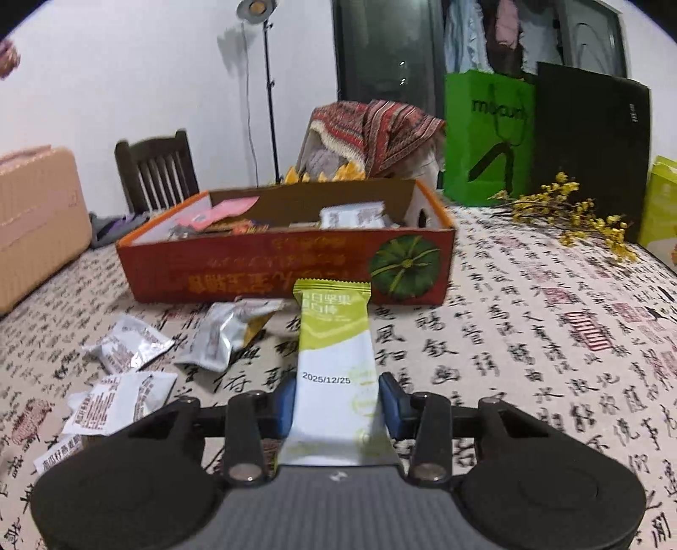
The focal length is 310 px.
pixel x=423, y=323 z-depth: 0.248 meters
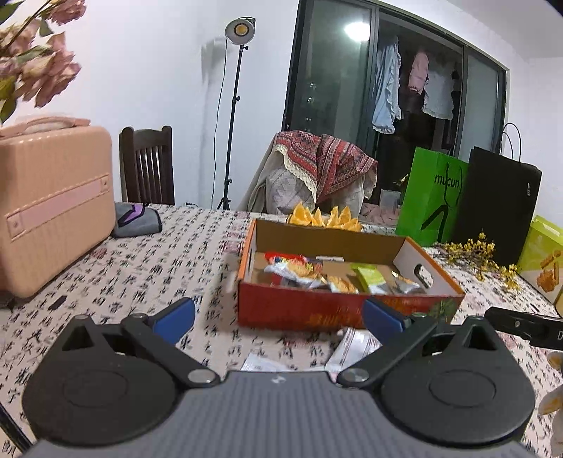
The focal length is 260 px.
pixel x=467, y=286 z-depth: 0.479 meters
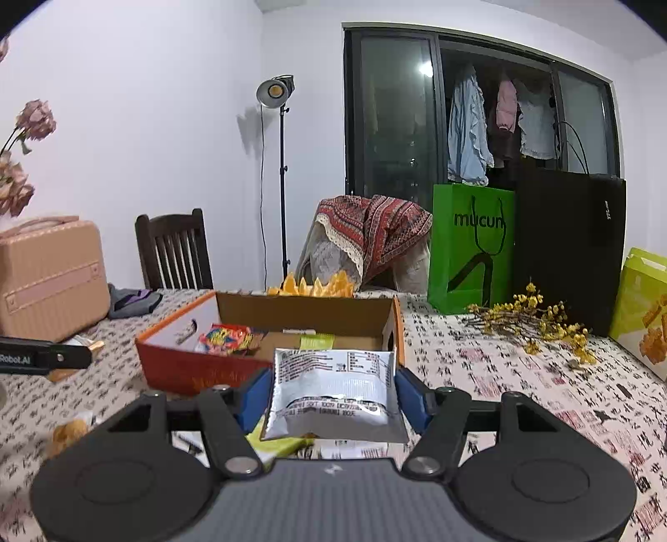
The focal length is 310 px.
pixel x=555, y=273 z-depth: 0.505 meters
